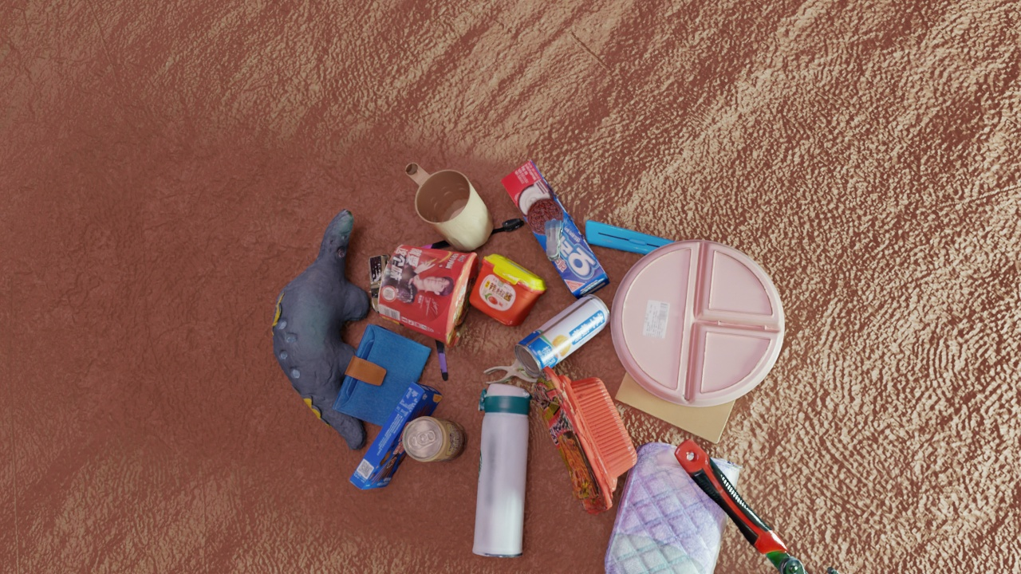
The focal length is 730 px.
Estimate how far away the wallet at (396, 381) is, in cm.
104.4
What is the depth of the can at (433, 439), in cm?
99.1
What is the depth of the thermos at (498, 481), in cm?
99.0
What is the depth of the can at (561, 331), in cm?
99.1
